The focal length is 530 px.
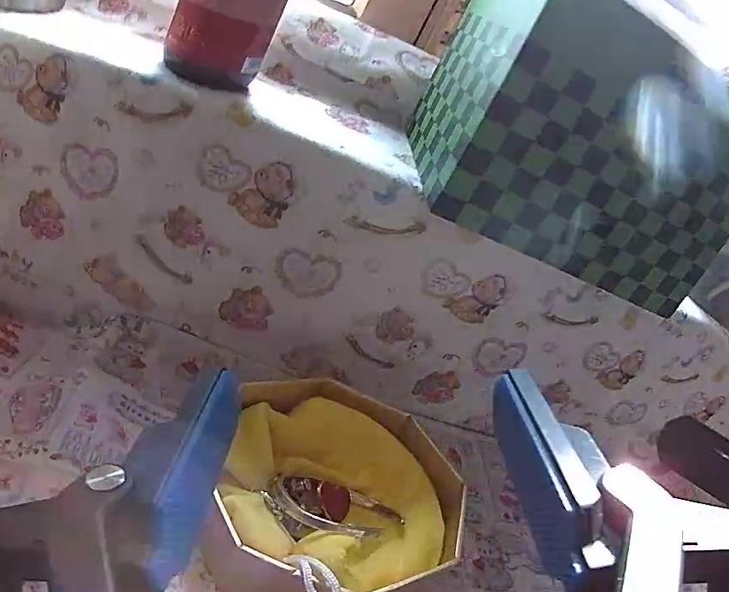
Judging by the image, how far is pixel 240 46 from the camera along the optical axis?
241 millimetres

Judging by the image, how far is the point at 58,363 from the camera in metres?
0.259

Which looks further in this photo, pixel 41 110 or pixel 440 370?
pixel 440 370

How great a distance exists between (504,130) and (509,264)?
88 mm

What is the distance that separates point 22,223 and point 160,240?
90 mm

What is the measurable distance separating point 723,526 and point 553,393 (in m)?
0.293

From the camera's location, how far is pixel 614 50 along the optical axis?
0.196m

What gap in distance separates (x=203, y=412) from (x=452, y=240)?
0.676 feet

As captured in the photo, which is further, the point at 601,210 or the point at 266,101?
the point at 266,101

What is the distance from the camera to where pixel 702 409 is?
37.9 centimetres

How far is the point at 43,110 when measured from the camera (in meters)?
0.226

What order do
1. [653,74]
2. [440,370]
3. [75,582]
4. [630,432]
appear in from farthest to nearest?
[630,432]
[440,370]
[653,74]
[75,582]

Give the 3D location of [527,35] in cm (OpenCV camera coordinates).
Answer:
(7.0, -11.0, 19.6)

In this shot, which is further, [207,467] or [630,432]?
[630,432]

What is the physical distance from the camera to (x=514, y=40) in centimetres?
20.8

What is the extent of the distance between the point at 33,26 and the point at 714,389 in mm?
550

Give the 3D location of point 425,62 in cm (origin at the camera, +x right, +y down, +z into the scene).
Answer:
(4.4, -16.5, 34.5)

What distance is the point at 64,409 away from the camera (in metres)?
0.223

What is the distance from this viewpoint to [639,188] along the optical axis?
0.773 ft

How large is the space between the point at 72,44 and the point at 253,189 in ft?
0.422

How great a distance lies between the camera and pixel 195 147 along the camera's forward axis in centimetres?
24.4

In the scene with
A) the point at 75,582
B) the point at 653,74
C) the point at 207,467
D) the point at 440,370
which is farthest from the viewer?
the point at 440,370

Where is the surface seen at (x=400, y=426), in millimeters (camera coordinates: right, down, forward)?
(19, 69, 273)
